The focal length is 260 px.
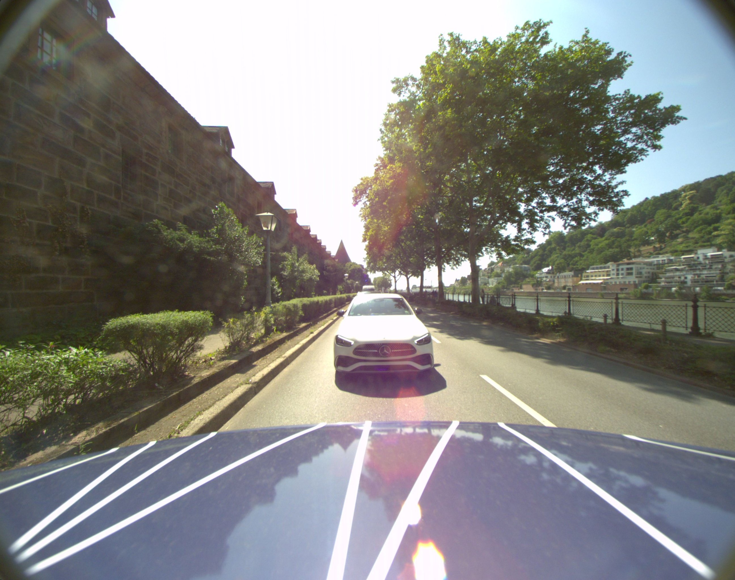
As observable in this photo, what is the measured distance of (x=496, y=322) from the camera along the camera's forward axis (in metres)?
12.2

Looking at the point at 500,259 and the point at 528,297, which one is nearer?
the point at 528,297

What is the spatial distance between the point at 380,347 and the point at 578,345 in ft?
21.4

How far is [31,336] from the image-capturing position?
596cm

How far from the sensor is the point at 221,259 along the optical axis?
35.1 ft

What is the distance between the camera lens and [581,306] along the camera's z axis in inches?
485

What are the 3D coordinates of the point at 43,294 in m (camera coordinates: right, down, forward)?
(-7.77, 0.03, 6.16)

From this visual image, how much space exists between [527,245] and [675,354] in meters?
24.0

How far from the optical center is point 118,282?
796 cm

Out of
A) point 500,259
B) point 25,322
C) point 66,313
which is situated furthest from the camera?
point 500,259

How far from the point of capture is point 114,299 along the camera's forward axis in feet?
25.0

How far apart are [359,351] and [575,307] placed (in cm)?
1322

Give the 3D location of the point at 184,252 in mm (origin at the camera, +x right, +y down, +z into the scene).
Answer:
(-5917, -1303, 8268)

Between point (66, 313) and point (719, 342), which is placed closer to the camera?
point (66, 313)

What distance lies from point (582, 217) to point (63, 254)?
2558 cm

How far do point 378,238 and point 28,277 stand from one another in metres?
39.0

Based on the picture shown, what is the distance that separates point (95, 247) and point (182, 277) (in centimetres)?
224

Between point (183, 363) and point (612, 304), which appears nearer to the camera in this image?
point (183, 363)

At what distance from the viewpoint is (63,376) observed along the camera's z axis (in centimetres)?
232

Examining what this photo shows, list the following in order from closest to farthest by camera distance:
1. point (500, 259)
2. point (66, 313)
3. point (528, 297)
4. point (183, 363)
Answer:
point (183, 363)
point (66, 313)
point (528, 297)
point (500, 259)

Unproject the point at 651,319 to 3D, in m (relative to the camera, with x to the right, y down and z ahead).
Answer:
(10.03, 0.93, 9.16)

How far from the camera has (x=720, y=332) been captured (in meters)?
7.44

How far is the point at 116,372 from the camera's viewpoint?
3.17 m
